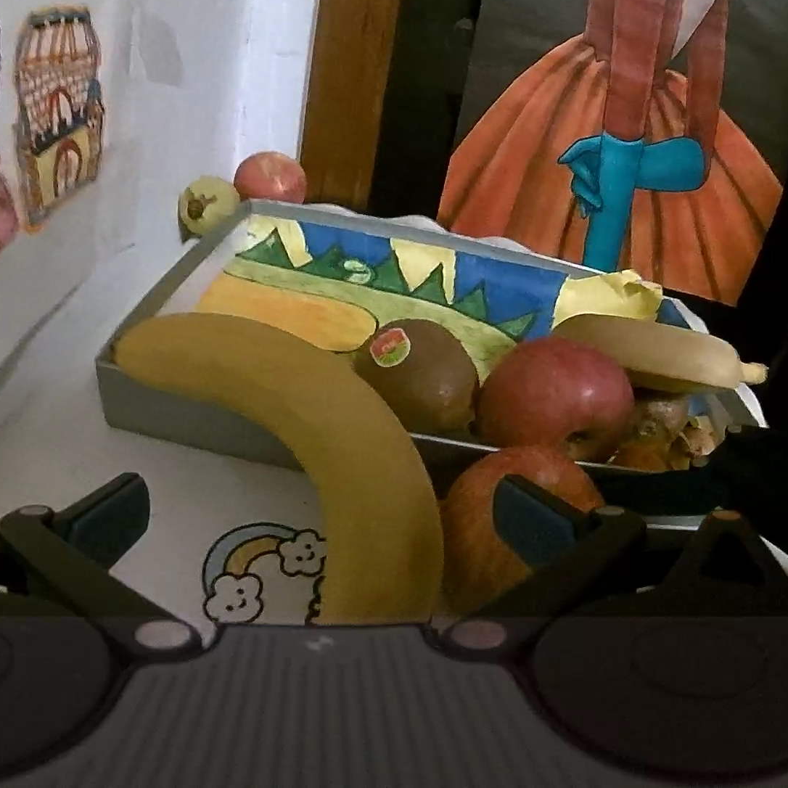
Which image half, right or left, should the arm drop a lid in so it shares a side with the small yellow-green fruit at 207,201?
left
If this image were a map with north pointing up, which of the kiwi or the red fruit at 269,175 would lie further north?
the red fruit
To correct an aim that landed on the kiwi when the small yellow-green fruit at 207,201 was the target, which way in the image should it move, left or right?
left
Suppose the camera were aimed squarely at the kiwi. Which way, right or left, should it pan to center the red fruit at 269,175?
left
If the picture were mirrored top-to-bottom, would the yellow banana then sit nearer the bottom edge than the red fruit at 269,175?
no
